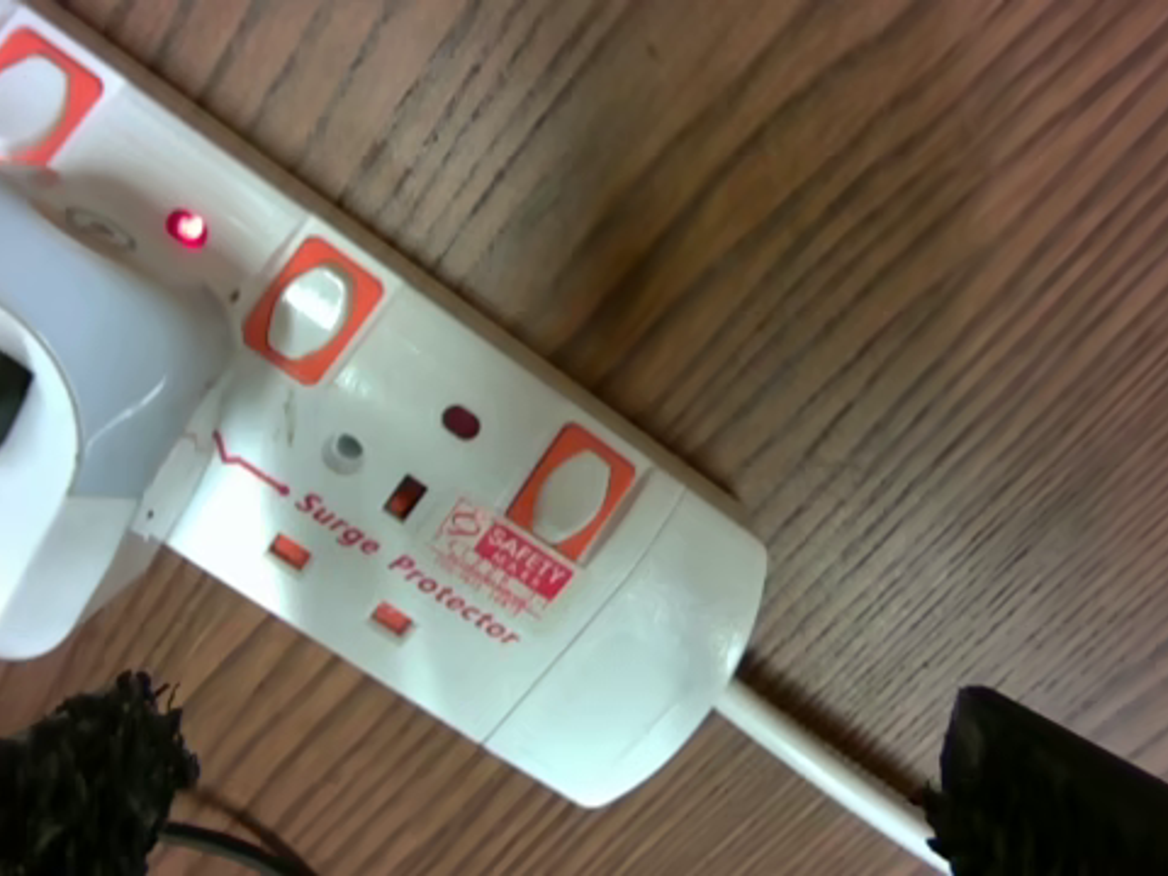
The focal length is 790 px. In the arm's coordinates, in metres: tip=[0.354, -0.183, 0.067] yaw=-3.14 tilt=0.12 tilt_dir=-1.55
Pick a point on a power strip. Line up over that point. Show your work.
Power strip: pixel (434, 507)
Going straight down, the gripper lands at: (566, 550)
Error right in the image ≈ -0.023 m
Error up in the image ≈ 0.007 m
Image right, in the arm's axes = (cos(yaw), sin(yaw)) = (cos(-3.14), sin(-3.14)) = (-1.000, -0.002)
Image up, in the arm's axes = (-sin(yaw), cos(yaw)) = (0.002, -1.000)
Move = error right × image right + error up × image up = -0.023 × (-1.000, -0.002) + 0.007 × (0.002, -1.000) = (0.023, -0.007) m
Target = tip + move = (0.354, -0.183) + (0.023, -0.007) = (0.377, -0.190) m
Length of the move = √(0.023² + (-0.007)²) = 0.024 m
Lined up before moving (within 0.02 m)? 0.024 ≥ 0.02, so no
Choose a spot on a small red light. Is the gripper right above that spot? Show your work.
Small red light: pixel (186, 222)
Going straight down, the gripper lands at: (566, 550)
Error right in the image ≈ -0.062 m
Error up in the image ≈ 0.055 m
Image right, in the arm's axes = (cos(yaw), sin(yaw)) = (cos(-3.14), sin(-3.14)) = (-1.000, -0.002)
Image up, in the arm's axes = (-sin(yaw), cos(yaw)) = (0.002, -1.000)
Move = error right × image right + error up × image up = -0.062 × (-1.000, -0.002) + 0.055 × (0.002, -1.000) = (0.062, -0.055) m
Target = tip + move = (0.354, -0.183) + (0.062, -0.055) = (0.416, -0.238) m
Length of the move = √(0.062² + (-0.055)²) = 0.083 m
Lined up (within 0.02 m)? 0.083 ≥ 0.02, so no
